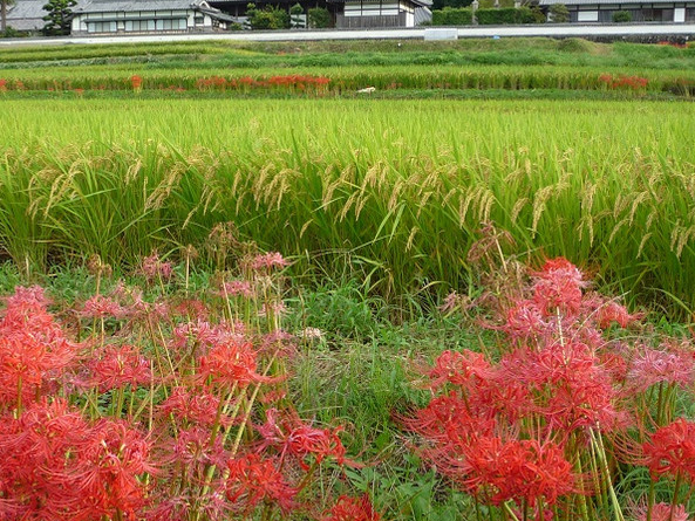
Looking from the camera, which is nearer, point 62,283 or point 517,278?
point 517,278

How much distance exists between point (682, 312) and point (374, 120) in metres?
3.00

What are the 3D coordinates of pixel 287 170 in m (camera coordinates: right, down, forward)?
(-0.23, -0.34, 3.10)

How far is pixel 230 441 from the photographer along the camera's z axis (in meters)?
1.38

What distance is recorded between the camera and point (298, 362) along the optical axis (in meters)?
2.25

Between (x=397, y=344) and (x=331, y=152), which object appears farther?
(x=331, y=152)

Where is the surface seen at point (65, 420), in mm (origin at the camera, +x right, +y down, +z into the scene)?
(-268, 153, 753)

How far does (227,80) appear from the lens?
14.7 metres

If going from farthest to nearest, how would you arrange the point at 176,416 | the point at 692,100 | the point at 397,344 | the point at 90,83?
the point at 90,83
the point at 692,100
the point at 397,344
the point at 176,416

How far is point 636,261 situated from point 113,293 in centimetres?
208

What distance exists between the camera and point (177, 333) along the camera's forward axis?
129 cm

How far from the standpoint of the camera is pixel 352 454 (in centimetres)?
186

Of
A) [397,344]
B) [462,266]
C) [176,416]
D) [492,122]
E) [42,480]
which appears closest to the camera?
[42,480]

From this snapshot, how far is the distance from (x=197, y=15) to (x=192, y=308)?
3976 cm

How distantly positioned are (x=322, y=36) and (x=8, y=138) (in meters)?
26.2

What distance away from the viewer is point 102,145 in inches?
150

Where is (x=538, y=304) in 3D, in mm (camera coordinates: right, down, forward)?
(252, 59, 1110)

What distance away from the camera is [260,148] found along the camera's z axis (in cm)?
368

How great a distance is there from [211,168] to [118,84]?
13784 millimetres

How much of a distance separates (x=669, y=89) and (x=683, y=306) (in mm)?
11693

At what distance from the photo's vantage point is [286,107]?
29.8ft

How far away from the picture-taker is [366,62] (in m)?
20.8

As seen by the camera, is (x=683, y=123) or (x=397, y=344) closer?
(x=397, y=344)
